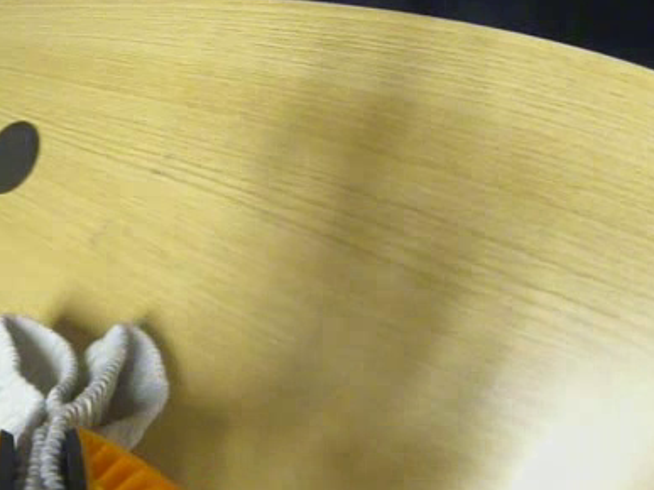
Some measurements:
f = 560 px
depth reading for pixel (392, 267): 18.9 centimeters.
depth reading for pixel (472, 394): 16.9 centimeters.
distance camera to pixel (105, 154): 23.3 centimeters.
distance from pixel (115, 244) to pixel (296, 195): 8.1 centimeters.
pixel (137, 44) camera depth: 25.3 centimeters.
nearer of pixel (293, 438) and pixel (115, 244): Pixel (293, 438).
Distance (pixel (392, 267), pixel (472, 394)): 5.6 centimeters.
